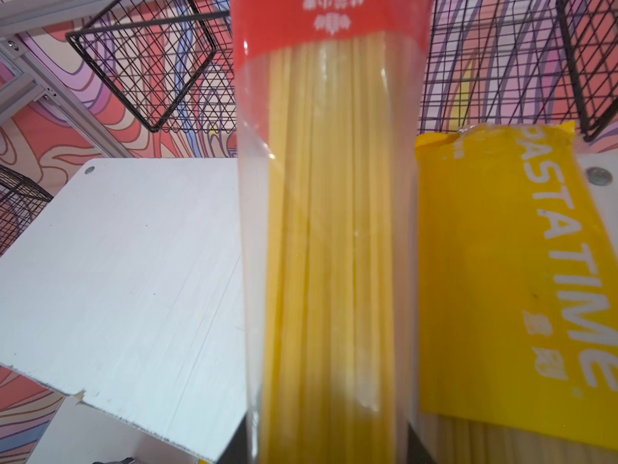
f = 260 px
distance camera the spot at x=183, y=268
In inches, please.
approx. 8 in

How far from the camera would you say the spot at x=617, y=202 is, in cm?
approx. 14 cm

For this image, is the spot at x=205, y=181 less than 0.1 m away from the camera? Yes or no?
no

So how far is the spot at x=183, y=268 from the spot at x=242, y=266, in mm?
approx. 49 mm

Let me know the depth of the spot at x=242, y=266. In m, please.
approx. 0.18 m

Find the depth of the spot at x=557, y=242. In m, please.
approx. 0.11 m

